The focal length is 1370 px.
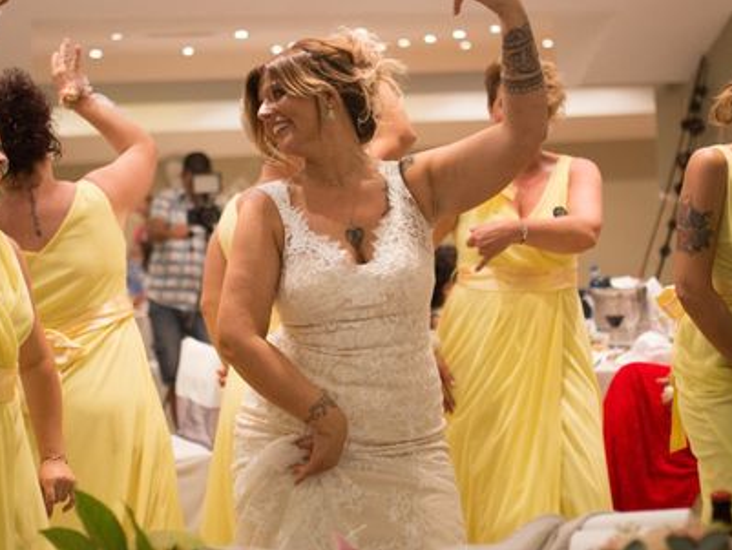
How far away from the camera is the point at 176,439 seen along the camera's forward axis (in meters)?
5.01

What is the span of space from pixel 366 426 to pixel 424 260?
319 millimetres

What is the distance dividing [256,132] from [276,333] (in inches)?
15.7

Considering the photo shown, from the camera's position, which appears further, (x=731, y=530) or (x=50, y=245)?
(x=50, y=245)

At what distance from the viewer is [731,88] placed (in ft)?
9.98

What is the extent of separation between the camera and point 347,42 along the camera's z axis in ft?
8.35

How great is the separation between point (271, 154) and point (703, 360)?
3.38 feet

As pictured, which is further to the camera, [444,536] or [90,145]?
[90,145]

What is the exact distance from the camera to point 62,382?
11.1ft

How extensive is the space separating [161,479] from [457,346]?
2.85ft

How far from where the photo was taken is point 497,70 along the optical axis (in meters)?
3.97

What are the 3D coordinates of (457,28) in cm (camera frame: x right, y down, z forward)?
(62, -167, 922)

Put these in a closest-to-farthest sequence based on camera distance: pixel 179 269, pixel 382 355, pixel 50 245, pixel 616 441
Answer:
pixel 382 355 → pixel 50 245 → pixel 616 441 → pixel 179 269

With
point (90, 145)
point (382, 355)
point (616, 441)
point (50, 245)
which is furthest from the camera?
point (90, 145)

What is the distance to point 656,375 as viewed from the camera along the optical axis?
422 centimetres

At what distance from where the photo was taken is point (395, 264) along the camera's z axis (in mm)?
2446

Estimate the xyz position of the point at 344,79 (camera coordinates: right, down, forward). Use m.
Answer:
(-0.04, -0.36, 2.50)

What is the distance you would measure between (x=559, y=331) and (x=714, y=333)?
0.87 m

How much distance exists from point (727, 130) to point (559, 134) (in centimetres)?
799

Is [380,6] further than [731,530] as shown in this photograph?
Yes

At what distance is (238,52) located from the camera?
31.8 feet

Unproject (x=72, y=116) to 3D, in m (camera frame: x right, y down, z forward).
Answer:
(-2.29, -1.24, 10.59)

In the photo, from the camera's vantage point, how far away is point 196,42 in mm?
9120
